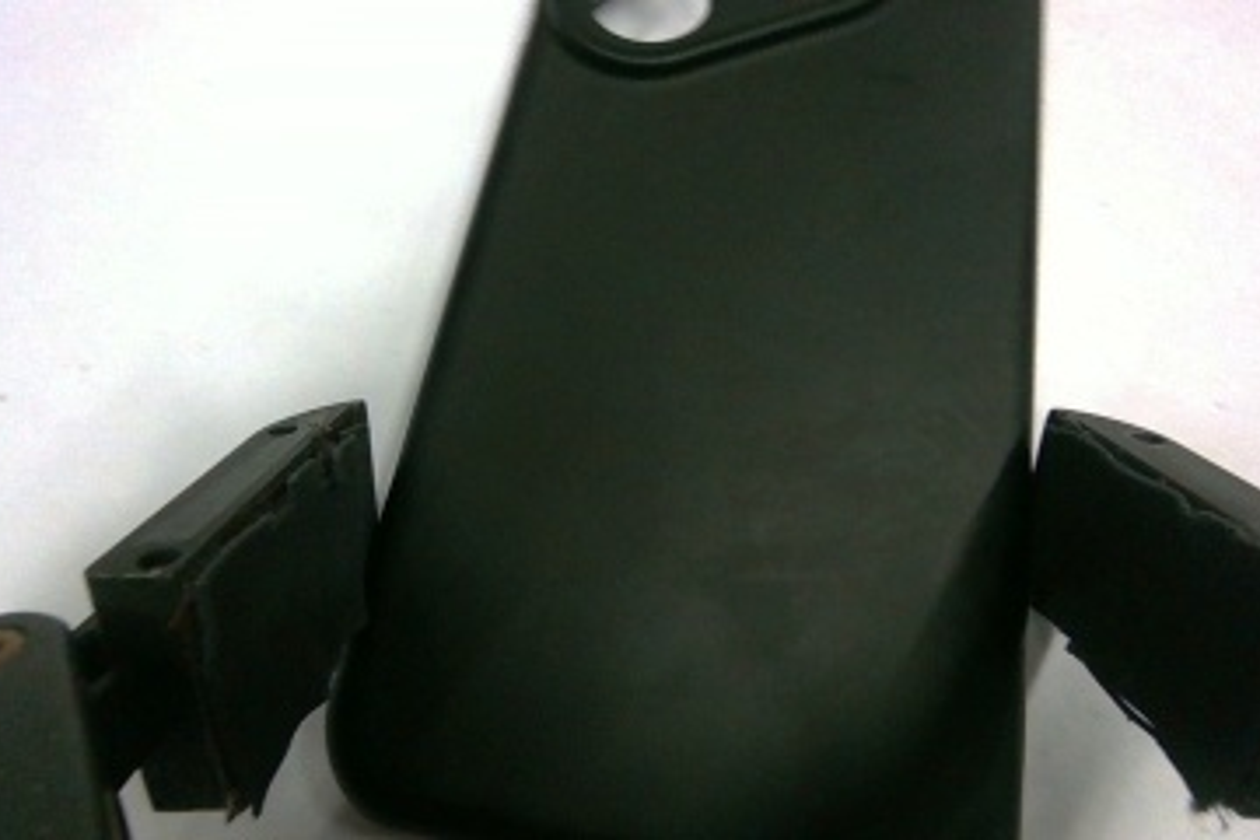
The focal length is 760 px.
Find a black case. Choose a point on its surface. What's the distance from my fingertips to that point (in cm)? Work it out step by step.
Where the fingertips would meet: at (699, 464), depth ≈ 11.2 cm
Black case: at (687, 645), depth ≈ 8.4 cm
Forward = object depth - fingertip depth = 8.4 - 11.2 = -2.8 cm
Right of the fingertips ≈ -0.4 cm
Down from the fingertips ≈ 1.8 cm
Straight-line distance = √(forward² + right² + down²) = √((-2.8)² + (-0.4)² + 1.8²) = 3.4 cm
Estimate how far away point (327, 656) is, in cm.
7.7
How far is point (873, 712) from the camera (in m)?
0.081
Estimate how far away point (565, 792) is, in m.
0.079
